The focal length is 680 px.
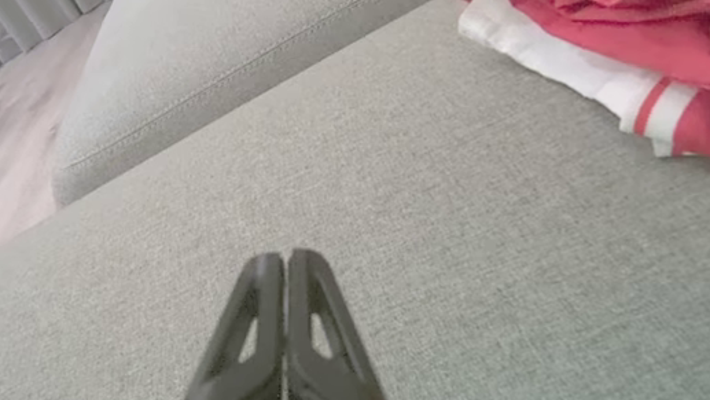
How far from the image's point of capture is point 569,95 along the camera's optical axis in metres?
0.27

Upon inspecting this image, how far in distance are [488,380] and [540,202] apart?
7.1 centimetres

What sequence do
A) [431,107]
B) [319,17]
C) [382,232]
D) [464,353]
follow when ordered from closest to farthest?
[464,353] → [382,232] → [431,107] → [319,17]

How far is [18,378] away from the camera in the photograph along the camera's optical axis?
0.29 m

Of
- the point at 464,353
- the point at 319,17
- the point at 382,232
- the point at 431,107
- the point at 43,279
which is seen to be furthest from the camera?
the point at 319,17

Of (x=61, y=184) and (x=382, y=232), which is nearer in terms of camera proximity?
(x=382, y=232)

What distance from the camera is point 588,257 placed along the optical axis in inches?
8.20

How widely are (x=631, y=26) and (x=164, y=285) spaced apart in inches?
8.07

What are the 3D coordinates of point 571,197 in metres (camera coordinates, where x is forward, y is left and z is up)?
(0.230, -0.070, 0.001)

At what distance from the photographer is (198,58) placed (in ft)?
2.20

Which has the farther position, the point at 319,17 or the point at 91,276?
the point at 319,17

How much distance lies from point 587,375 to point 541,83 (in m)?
0.14

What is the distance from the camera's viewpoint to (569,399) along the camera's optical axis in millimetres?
175

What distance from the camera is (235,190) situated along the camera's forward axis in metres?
0.33

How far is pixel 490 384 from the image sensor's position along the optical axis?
187mm

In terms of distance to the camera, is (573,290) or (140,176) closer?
(573,290)

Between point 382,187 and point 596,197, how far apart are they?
0.277ft

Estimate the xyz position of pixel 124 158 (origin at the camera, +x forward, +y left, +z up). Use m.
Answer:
(0.666, 0.233, 0.042)

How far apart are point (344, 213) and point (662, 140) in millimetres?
116

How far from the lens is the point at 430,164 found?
27.7cm

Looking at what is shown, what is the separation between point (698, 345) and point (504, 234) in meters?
0.07

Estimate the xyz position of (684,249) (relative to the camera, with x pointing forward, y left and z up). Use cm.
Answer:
(19.7, -9.0, -1.4)

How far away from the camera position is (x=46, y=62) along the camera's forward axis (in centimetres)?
302.5
